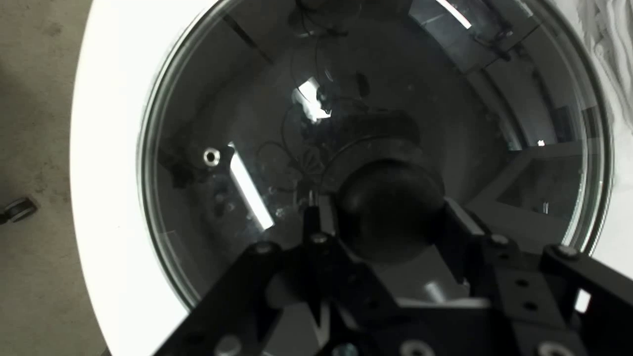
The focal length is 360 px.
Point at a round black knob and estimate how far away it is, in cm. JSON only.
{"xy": [391, 209], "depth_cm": 15.6}
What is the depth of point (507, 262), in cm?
11.2
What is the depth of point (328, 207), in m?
0.153
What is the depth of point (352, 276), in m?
0.099
